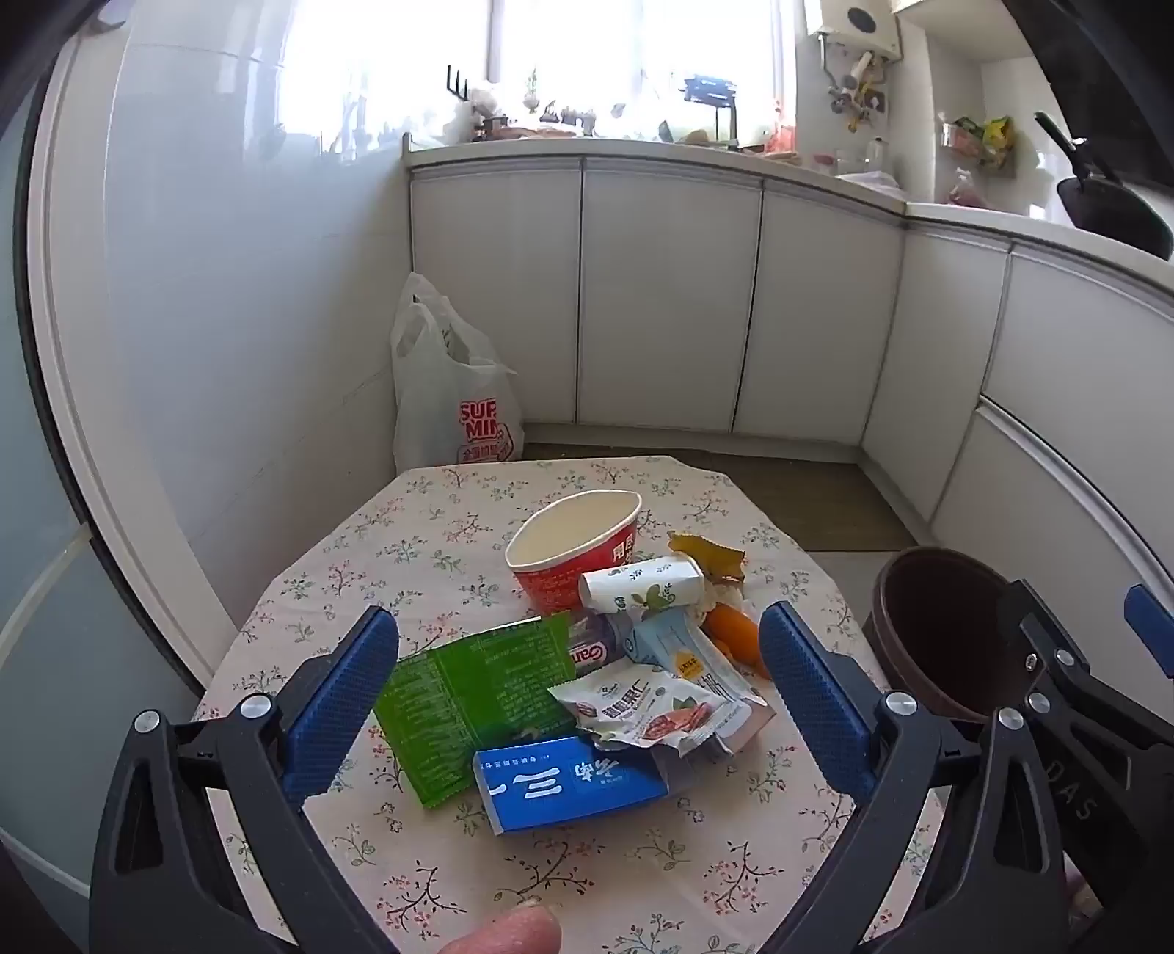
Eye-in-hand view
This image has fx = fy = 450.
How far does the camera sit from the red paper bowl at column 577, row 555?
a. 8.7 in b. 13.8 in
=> b
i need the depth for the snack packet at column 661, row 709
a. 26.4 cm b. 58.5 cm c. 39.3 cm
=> a
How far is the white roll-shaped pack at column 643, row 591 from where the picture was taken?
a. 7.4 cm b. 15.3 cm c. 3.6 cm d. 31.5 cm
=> d
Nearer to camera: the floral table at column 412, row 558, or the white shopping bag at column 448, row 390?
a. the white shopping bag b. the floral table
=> b
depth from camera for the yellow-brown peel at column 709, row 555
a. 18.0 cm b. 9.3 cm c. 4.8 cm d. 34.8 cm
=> d
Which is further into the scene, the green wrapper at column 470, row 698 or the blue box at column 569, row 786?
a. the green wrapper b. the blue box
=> a
